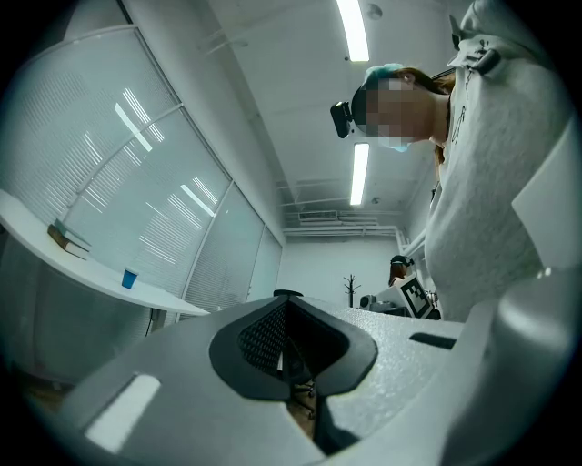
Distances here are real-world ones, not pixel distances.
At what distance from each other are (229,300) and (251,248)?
88.5cm

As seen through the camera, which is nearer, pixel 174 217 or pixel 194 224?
pixel 174 217

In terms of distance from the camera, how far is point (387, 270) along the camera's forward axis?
9.048ft

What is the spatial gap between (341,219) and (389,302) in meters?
3.474

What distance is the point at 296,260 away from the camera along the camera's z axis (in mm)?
3561

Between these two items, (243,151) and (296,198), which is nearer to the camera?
(243,151)

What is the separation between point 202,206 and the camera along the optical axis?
4.329 ft

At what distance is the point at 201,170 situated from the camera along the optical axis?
50.86 inches

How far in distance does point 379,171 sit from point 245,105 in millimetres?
2838

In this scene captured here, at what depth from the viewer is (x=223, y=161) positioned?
5.137ft

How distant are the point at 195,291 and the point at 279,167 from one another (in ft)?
9.117

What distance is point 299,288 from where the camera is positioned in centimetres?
306.7

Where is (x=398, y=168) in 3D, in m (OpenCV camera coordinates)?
(2.210, -1.148, 2.207)

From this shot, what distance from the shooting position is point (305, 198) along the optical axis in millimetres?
3498

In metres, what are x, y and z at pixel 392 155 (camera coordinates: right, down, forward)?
(1.933, -1.322, 2.035)

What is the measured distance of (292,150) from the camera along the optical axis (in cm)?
243.7

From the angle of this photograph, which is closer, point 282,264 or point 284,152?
point 284,152
